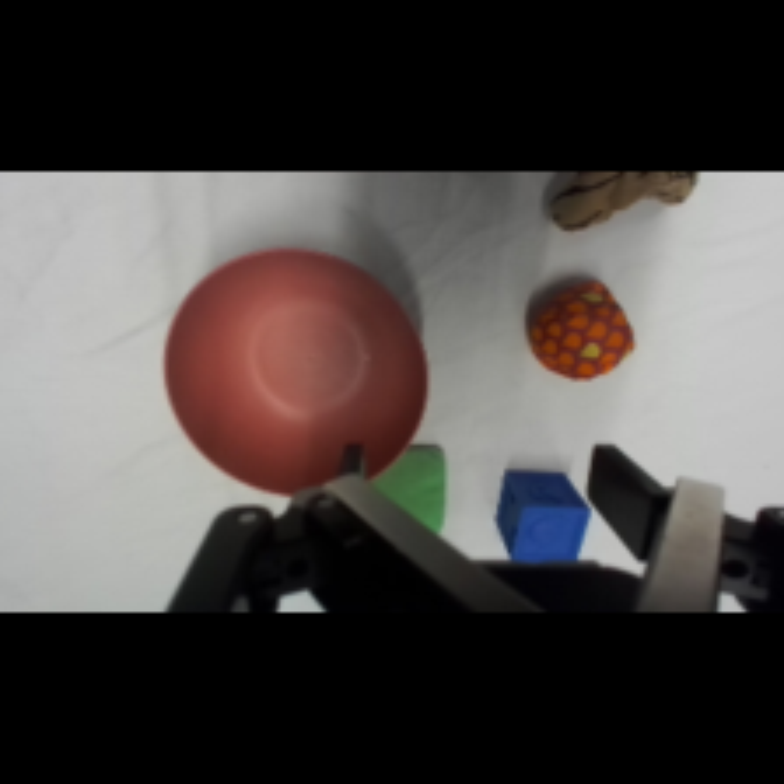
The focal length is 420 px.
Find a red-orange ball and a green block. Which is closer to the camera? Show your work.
Red-orange ball: at (582, 330), depth ~ 28.1 cm
Green block: at (418, 484), depth ~ 34.7 cm
Depths: 28.1 < 34.7
Closer: red-orange ball
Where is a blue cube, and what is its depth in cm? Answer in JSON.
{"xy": [540, 516], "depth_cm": 33.3}
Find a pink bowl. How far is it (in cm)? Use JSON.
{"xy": [295, 369], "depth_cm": 33.8}
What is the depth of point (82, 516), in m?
0.382
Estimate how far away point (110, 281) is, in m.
0.311
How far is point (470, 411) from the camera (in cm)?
35.7
